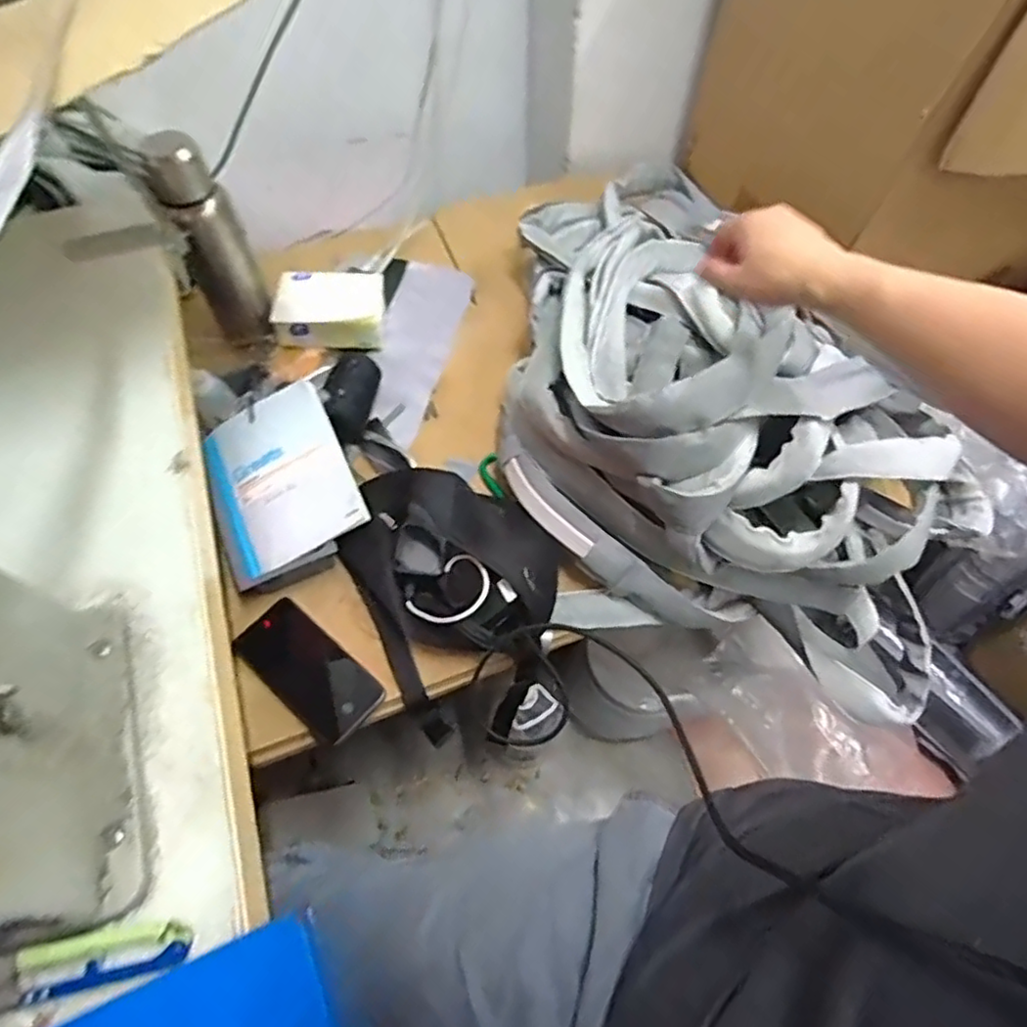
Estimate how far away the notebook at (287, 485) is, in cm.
71.7
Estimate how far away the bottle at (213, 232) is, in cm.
77.7
